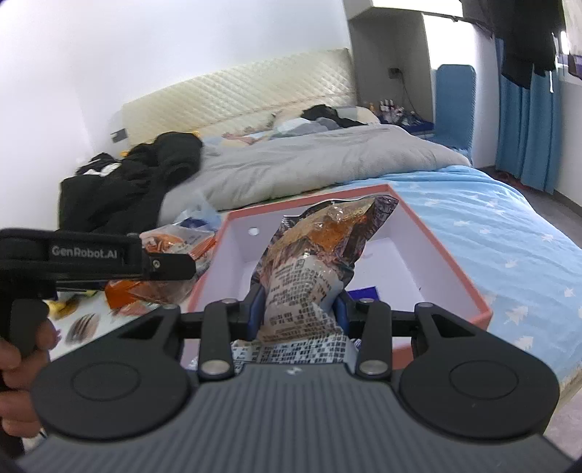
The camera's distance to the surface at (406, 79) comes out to 173.9 centimetres.
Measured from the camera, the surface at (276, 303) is 11.1 centimetres away.
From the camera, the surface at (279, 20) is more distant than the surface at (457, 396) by 156.8 centimetres.
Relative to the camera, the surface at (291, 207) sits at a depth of 49.7 centimetres.
